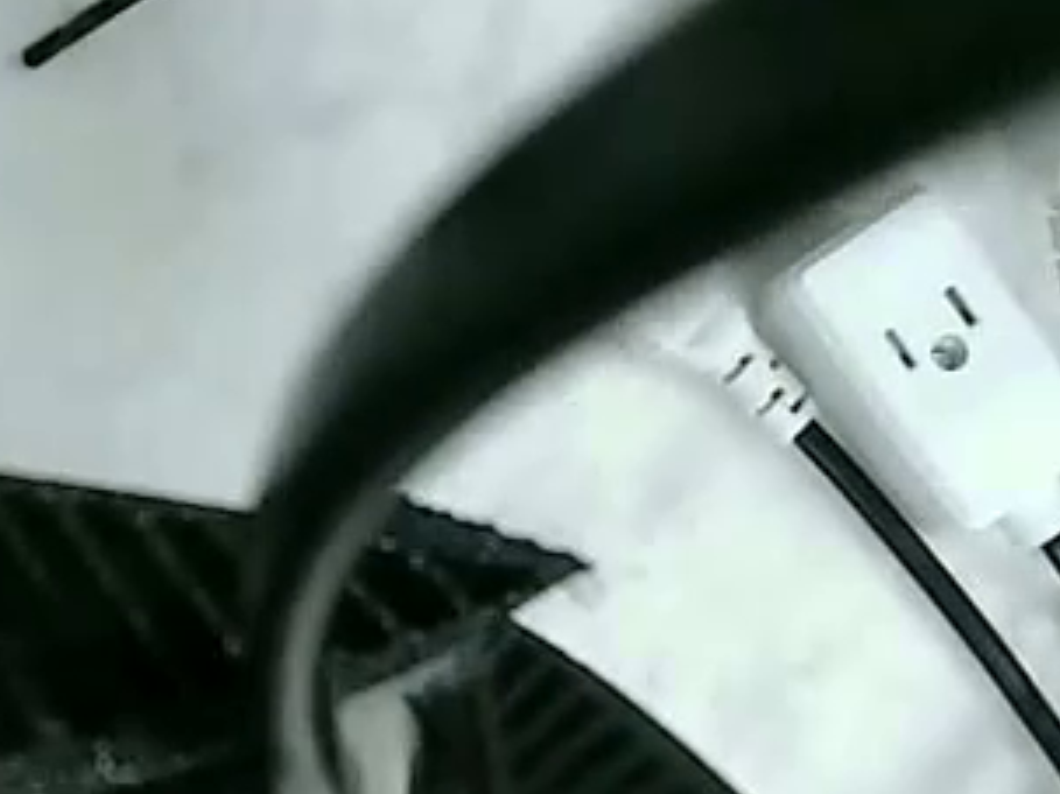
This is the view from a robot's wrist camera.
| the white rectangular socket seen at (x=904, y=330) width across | 33 mm |
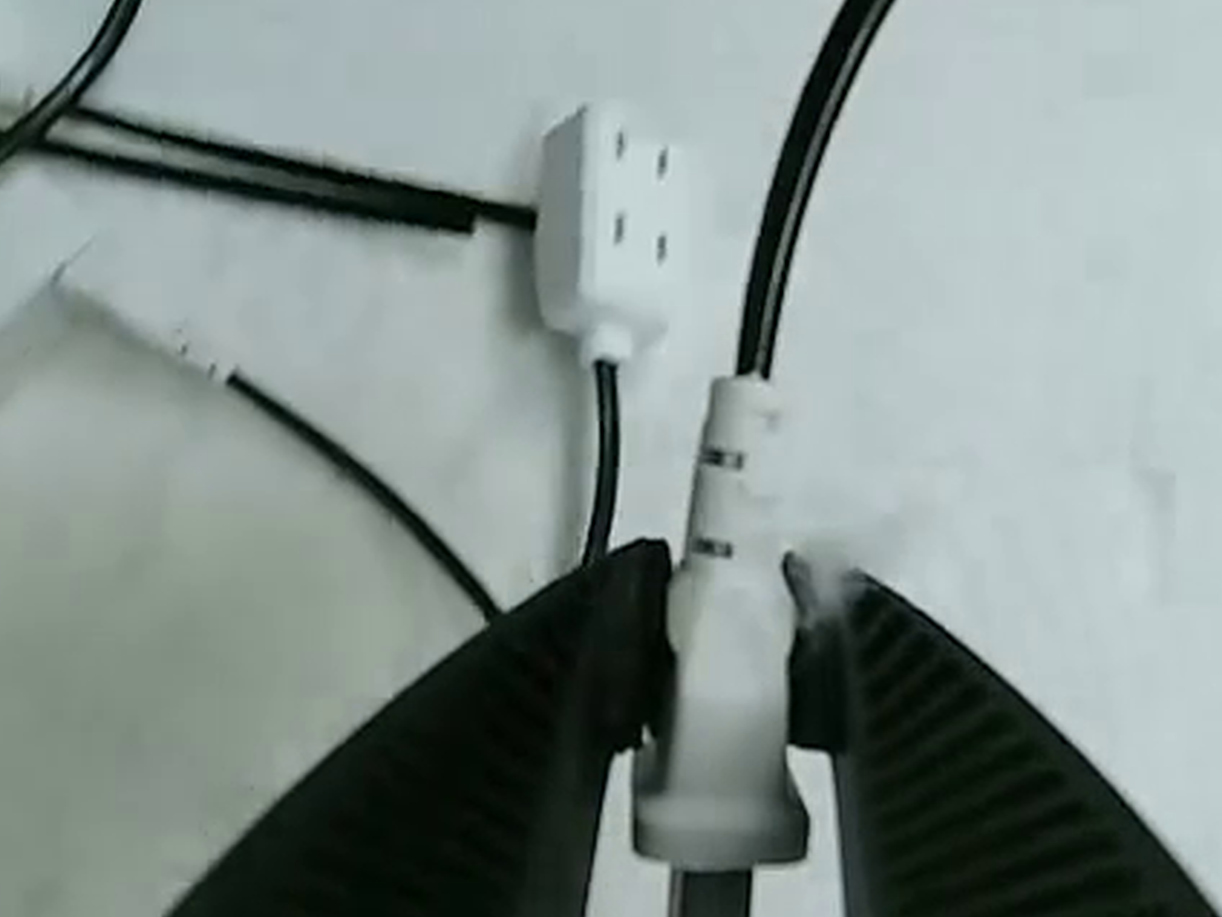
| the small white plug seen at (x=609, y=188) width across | 31 mm |
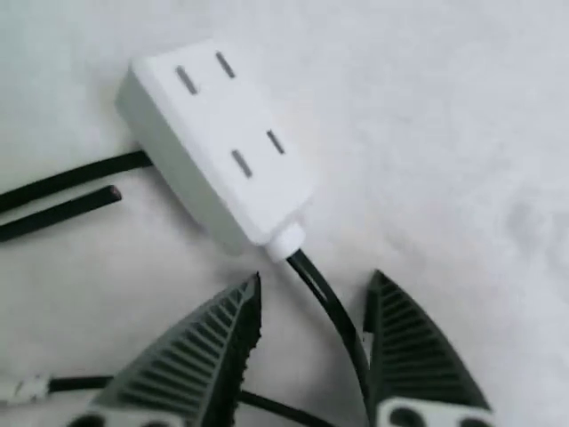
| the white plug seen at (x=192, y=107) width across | 33 mm |
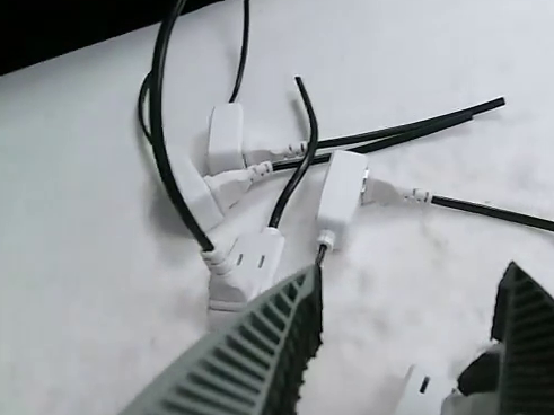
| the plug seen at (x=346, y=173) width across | 21 mm |
